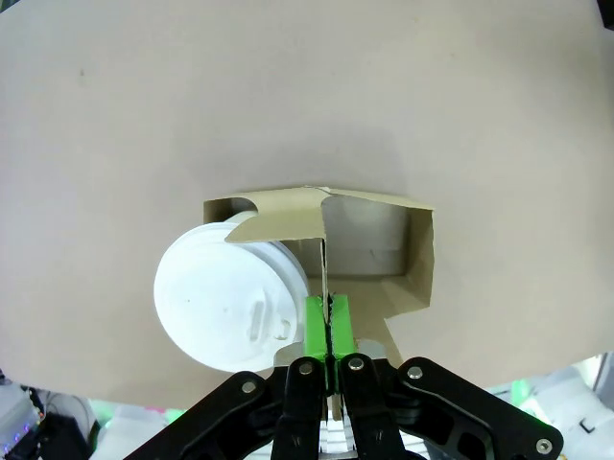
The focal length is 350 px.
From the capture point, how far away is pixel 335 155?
33.2 centimetres

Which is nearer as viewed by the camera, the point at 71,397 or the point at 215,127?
the point at 215,127

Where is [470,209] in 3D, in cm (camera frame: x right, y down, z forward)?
(17.1, -2.7, 33.6)

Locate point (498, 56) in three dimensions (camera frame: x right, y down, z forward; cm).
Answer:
(20.8, -19.5, 30.3)

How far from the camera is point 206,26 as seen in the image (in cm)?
31.0

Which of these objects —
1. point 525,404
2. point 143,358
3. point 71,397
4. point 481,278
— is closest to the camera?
point 481,278

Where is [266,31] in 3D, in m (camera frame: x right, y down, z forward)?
(-0.041, -0.207, 0.310)

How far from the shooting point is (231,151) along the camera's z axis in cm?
33.5

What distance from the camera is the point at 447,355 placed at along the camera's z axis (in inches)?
14.45

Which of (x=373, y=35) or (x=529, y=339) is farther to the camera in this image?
(x=529, y=339)

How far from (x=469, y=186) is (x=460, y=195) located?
0.013 meters

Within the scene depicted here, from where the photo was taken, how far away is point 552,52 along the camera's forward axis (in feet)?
0.972

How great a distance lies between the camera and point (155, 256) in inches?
14.07

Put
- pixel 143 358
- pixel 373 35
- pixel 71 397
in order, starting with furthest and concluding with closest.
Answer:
pixel 71 397 → pixel 143 358 → pixel 373 35

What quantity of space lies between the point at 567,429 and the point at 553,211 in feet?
1.243

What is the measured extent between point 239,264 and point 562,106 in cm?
39.1

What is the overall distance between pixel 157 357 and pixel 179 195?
0.660ft

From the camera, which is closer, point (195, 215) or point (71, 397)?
point (195, 215)

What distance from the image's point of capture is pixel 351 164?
333 mm

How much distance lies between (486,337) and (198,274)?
13.01 inches

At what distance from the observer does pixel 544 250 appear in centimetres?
34.0

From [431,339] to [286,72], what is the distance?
1.066 ft

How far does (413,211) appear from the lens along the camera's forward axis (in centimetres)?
33.5
